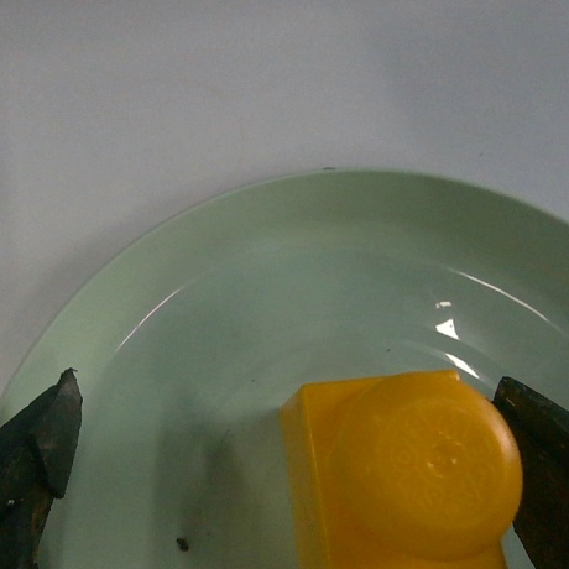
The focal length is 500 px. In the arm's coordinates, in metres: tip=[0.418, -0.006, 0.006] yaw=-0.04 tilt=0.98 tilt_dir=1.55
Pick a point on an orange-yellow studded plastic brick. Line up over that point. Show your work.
Orange-yellow studded plastic brick: pixel (407, 478)
Going straight down, the gripper lands at: (274, 430)
Error right in the image ≈ 0.017 m
Error up in the image ≈ -0.017 m
Image right, in the arm's axes = (cos(yaw), sin(yaw)) = (cos(-0.04), sin(-0.04)) = (0.999, -0.040)
Image up, in the arm's axes = (-sin(yaw), cos(yaw)) = (0.040, 0.999)
Move = error right × image right + error up × image up = 0.017 × (0.999, -0.040) + (-0.017) × (0.040, 0.999) = (0.016, -0.018) m
Target = tip + move = (0.418, -0.006) + (0.016, -0.018) = (0.434, -0.024) m
Distance to move = √(0.016² + (-0.018)²) = 0.024 m
Lined up to begin with (within 0.02 m)? 0.024 ≥ 0.02, so no
